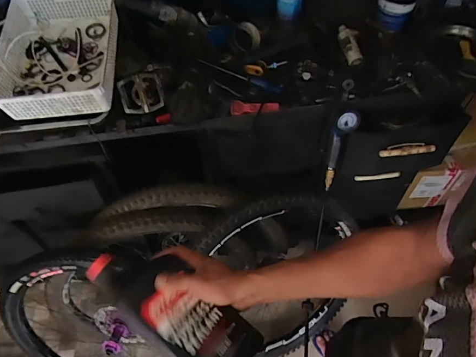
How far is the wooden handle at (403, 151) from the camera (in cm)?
93.0
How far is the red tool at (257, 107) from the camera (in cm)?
90.4
